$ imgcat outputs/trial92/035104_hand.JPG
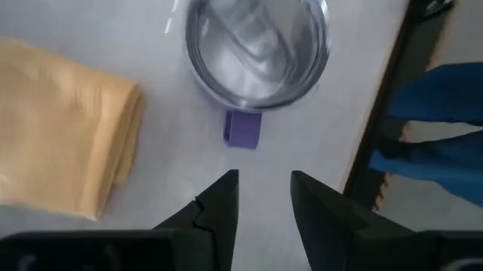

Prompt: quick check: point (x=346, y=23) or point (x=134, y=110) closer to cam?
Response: Point (x=134, y=110)

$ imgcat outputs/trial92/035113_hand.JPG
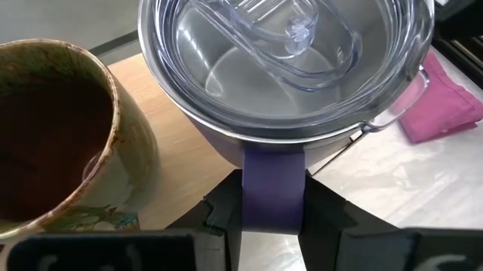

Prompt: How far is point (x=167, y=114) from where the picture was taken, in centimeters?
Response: 23.8 cm

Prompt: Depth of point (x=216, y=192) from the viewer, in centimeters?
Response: 8.1 cm

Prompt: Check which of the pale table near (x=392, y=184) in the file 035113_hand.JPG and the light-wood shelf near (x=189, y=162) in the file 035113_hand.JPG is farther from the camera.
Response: The pale table

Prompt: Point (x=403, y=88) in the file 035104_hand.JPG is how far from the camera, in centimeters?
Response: 28.9 cm

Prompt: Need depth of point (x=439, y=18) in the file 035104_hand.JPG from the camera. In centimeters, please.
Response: 28.4 cm

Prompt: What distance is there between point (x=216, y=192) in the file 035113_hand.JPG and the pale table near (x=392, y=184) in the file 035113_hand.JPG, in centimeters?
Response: 37.2 cm

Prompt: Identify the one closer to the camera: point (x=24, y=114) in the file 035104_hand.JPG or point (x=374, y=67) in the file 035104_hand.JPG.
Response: Point (x=24, y=114) in the file 035104_hand.JPG

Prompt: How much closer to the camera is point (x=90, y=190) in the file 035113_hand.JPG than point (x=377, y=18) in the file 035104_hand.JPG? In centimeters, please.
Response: 17.4 cm

